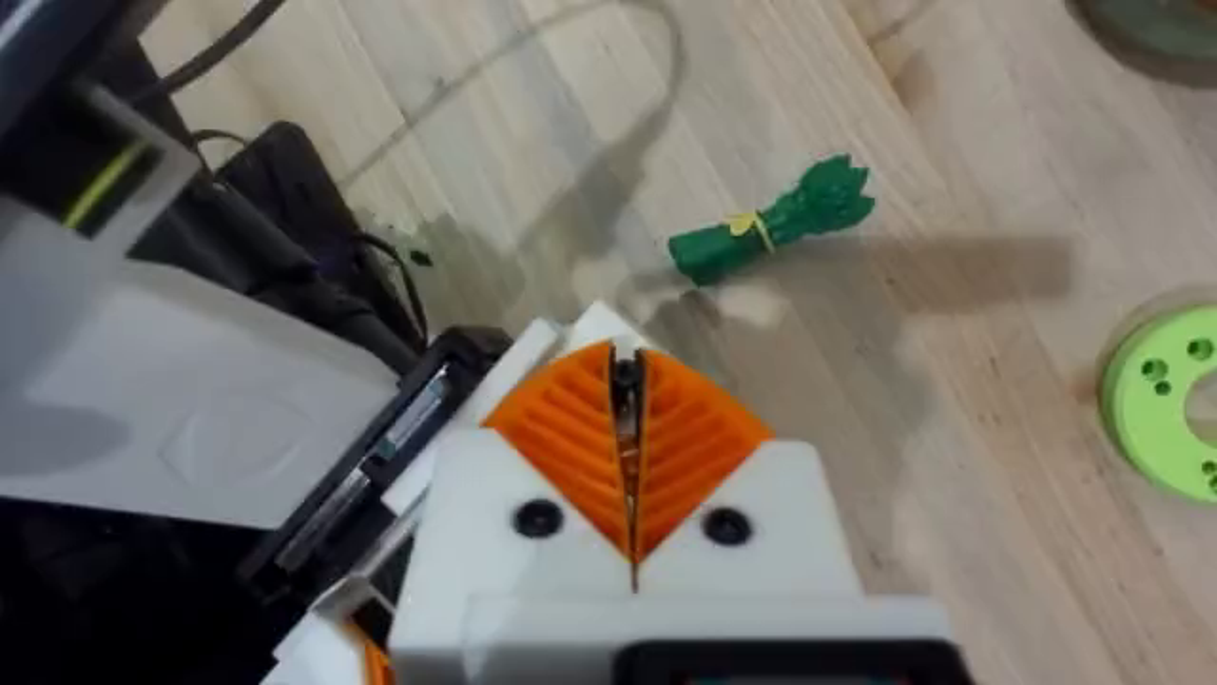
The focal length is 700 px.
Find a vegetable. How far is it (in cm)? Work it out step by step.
Location: (772, 225)
Endpoints: (672, 259), (866, 181)
Apparent size = sqrt((866 - 672)^2 + (259 - 181)^2) = 209 px
True size: about 9.7 cm
Distance = focal length * true size / apparent size = 700 * 9.7 / 209 = 32.5 cm
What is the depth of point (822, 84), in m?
0.345
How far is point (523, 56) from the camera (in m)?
0.380
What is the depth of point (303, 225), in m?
0.413
